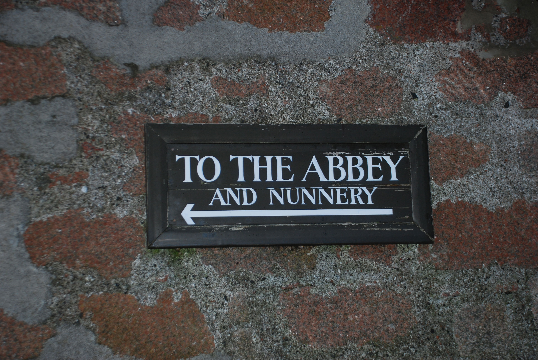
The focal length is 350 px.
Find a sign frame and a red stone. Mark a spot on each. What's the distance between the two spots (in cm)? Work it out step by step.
Sign frame: at (284, 231), depth ≈ 62.9 cm
Red stone: at (347, 316), depth ≈ 64.3 cm
Gap in the image plane ≈ 19.6 cm
Depth gap = 64.3 − 62.9 = 1.4 cm
Total distance = √(gap in the image plane² + depth gap²) = √(19.6² + 1.4²) = 19.6 cm
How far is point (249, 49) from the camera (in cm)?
67.0
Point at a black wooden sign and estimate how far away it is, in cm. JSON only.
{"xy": [285, 184], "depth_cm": 63.8}
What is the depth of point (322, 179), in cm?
64.5
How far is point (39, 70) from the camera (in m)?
0.626
